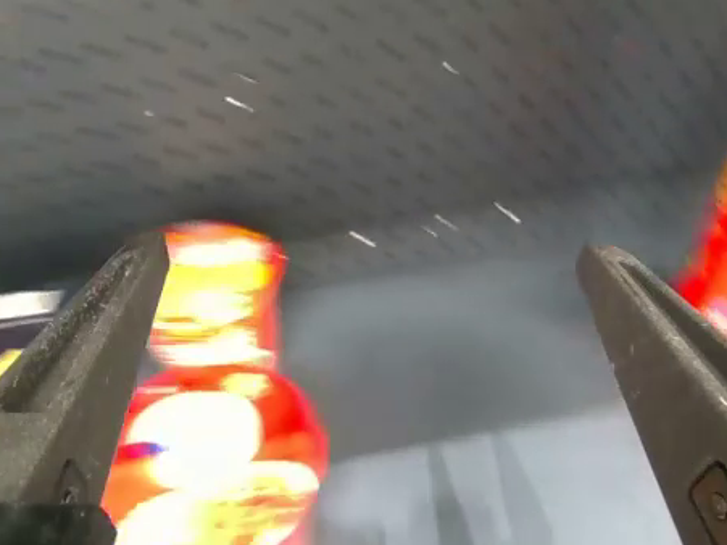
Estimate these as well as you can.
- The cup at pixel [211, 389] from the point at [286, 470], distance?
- 2.2 in
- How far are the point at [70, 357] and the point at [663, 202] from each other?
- 20.4 in
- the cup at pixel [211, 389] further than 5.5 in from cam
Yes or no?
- yes
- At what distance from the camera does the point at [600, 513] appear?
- 12.1 in
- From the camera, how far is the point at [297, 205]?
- 15.7 in
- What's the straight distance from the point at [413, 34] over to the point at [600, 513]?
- 12.0 in
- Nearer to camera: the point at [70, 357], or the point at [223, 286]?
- the point at [70, 357]
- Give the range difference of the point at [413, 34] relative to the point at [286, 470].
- 5.1 in
